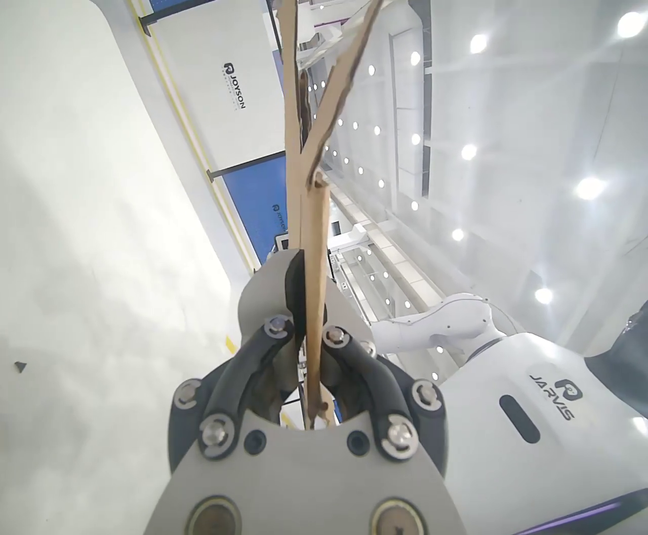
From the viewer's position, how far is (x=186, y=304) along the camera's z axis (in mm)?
399

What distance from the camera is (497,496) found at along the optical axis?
29.7 centimetres

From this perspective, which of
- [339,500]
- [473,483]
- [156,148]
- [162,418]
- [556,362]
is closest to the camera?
[339,500]

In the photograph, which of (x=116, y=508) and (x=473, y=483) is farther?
(x=473, y=483)

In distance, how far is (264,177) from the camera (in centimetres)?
289.8

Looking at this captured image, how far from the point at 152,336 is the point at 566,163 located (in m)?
4.57

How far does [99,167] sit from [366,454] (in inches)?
15.00

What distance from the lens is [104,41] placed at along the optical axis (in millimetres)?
325

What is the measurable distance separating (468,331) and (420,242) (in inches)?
231.33

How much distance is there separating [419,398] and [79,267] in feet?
0.95

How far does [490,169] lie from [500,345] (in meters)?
4.64

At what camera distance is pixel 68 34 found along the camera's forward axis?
248mm

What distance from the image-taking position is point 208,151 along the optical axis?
2.64 metres

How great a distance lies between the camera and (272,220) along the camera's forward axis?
3.23m

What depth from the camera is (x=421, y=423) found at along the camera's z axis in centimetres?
6.4

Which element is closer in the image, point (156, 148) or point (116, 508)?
point (116, 508)

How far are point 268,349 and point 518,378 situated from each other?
44.6 centimetres

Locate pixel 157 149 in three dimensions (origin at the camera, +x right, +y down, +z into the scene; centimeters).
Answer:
(-28.2, -22.6, 43.4)

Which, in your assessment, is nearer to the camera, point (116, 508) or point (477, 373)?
point (116, 508)

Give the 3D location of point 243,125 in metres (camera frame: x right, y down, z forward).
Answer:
(-0.704, -1.568, 2.545)

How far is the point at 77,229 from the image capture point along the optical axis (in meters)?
0.22

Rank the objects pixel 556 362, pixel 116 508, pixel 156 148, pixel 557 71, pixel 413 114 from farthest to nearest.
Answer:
pixel 413 114 → pixel 557 71 → pixel 156 148 → pixel 556 362 → pixel 116 508

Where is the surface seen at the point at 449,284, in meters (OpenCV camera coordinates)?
(3.053, 0.280, 5.208)
